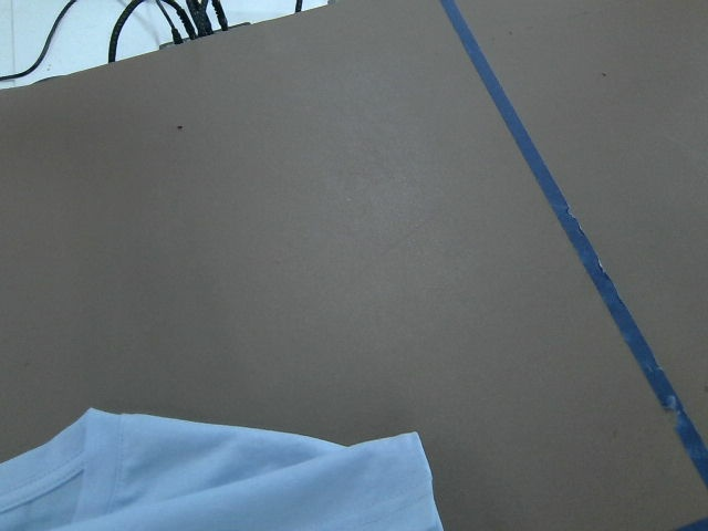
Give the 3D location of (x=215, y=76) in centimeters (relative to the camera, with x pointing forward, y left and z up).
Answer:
(37.2, 10.2, 13.6)

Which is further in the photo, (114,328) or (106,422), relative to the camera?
(114,328)

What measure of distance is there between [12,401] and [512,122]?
345mm

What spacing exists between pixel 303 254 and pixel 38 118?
0.738 feet

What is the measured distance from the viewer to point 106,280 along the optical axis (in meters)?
0.308

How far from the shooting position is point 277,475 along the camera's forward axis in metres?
0.257

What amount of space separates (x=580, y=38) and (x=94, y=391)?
0.395 metres

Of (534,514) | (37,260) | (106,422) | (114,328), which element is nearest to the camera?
(534,514)

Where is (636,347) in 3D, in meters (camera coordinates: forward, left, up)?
(0.275, -0.152, -0.045)

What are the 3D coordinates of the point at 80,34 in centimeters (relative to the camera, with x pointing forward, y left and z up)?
(54.9, 29.6, 24.7)

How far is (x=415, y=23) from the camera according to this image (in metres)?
0.384

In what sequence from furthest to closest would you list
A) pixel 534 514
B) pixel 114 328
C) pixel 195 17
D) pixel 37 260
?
1. pixel 195 17
2. pixel 37 260
3. pixel 114 328
4. pixel 534 514

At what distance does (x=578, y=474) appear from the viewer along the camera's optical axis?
0.251 metres

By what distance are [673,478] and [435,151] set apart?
224 mm

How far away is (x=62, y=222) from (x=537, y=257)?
0.971ft

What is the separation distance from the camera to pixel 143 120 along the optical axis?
0.359 meters

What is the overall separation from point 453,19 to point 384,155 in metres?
0.134

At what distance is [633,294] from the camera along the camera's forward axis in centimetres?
28.8

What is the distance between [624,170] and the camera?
1.058ft

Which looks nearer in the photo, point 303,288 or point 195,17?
point 303,288

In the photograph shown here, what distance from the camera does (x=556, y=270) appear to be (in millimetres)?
297

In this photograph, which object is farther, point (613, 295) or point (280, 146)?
point (280, 146)

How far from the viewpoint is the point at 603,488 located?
24.8 centimetres
